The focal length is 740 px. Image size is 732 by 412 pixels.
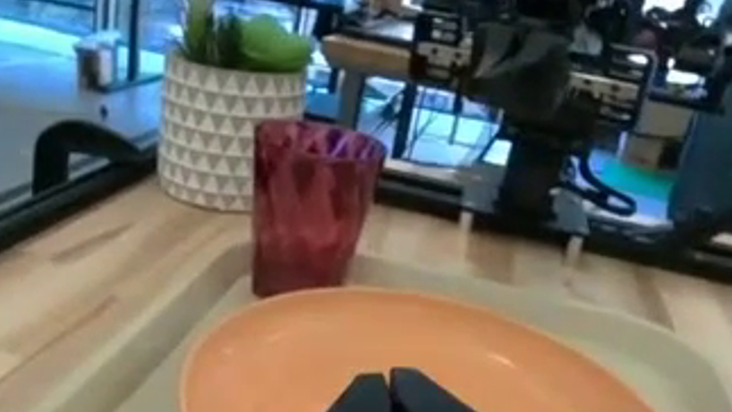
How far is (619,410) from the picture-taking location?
0.381m

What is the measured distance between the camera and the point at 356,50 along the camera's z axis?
7.727 ft

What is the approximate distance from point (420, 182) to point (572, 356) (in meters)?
0.395

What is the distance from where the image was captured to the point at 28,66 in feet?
16.513

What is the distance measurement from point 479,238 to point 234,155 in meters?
0.247

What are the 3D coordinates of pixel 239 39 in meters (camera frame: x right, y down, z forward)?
(-0.112, -0.144, 0.648)

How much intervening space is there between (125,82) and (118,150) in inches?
182.25

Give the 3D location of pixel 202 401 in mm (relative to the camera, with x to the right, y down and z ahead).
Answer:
(-78, 93, 338)

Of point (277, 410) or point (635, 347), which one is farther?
point (635, 347)

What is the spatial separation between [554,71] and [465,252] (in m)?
0.190

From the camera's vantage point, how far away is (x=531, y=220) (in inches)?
29.12

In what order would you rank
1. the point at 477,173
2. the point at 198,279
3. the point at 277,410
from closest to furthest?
the point at 277,410 < the point at 198,279 < the point at 477,173

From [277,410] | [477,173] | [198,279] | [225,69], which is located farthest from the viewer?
[477,173]

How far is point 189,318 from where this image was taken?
446 millimetres

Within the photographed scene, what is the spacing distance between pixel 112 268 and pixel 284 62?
254 millimetres

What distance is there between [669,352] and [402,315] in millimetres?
193

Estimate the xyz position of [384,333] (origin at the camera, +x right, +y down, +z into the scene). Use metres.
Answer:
(0.010, 0.078, 0.443)

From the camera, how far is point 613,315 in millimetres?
518

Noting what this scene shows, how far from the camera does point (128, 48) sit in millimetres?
5041

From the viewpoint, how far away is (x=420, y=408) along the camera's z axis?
8.9cm

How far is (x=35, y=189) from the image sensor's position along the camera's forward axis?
68.0 cm

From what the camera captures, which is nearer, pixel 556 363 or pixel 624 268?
pixel 556 363

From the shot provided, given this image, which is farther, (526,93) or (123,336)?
(526,93)
